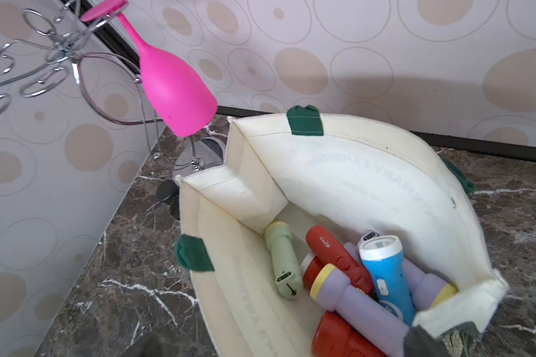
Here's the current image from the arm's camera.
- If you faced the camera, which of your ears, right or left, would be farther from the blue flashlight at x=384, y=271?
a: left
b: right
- b
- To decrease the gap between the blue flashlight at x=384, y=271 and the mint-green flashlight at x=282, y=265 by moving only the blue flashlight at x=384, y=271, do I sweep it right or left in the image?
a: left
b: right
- a
